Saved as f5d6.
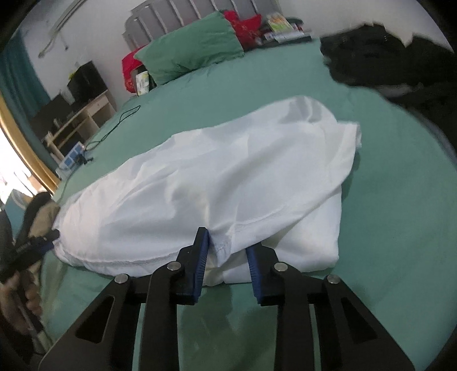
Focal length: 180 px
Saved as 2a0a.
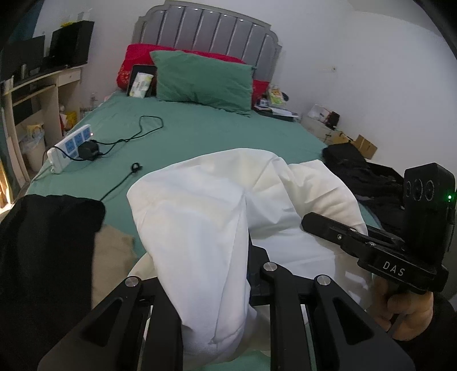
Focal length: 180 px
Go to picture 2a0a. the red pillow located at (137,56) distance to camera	86.0cm.
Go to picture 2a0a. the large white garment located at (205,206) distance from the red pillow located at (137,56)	132.9cm.
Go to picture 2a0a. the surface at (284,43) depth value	141.0cm.
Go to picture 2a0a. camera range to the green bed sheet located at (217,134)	72.4cm.
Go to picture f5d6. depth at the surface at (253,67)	48.7cm.
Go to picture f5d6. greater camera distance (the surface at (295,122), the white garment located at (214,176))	The surface at (295,122).
